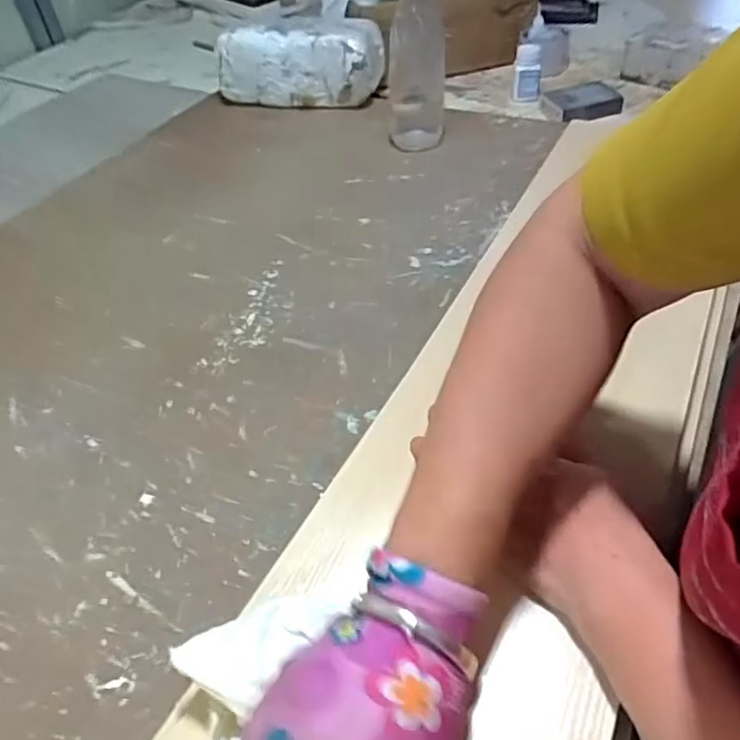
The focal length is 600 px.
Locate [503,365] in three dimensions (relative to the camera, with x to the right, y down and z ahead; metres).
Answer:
(0.067, -0.002, 0.305)

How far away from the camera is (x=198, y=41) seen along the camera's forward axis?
133.3cm

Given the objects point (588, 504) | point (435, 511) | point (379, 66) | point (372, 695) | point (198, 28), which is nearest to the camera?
point (372, 695)

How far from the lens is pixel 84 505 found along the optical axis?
460 mm

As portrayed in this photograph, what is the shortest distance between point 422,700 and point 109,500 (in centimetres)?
31.7

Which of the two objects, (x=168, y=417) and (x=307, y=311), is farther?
(x=307, y=311)

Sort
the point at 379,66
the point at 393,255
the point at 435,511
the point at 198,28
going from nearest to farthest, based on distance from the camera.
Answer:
the point at 435,511 → the point at 393,255 → the point at 379,66 → the point at 198,28

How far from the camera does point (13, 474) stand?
486 mm

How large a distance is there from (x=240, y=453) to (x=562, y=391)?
289 mm

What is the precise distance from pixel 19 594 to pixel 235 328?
0.974 feet

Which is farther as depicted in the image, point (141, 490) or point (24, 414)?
point (24, 414)

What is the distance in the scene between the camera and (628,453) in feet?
1.32

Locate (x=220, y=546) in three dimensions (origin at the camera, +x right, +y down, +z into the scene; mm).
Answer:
(-108, 128, 427)

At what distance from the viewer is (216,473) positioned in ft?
1.57

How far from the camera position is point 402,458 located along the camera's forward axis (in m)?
0.42

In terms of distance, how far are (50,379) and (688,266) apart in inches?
21.56

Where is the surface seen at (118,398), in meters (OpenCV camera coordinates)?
(-0.233, 0.026, 0.550)

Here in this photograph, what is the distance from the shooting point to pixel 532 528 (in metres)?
0.34

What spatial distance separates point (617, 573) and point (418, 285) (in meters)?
0.39

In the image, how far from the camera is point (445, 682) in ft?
0.82

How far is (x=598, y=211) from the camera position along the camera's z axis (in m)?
0.28

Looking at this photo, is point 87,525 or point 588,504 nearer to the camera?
point 588,504

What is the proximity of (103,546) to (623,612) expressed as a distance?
350 mm
